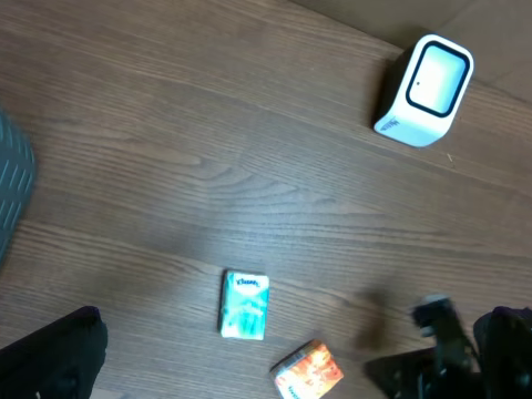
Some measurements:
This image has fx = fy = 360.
length of the teal packet near (x=245, y=299):
7.4 cm
the teal packet near (x=245, y=299) width, estimated:
5.2 cm
viewer distance to the teal packet near (x=245, y=299):
41.9 cm
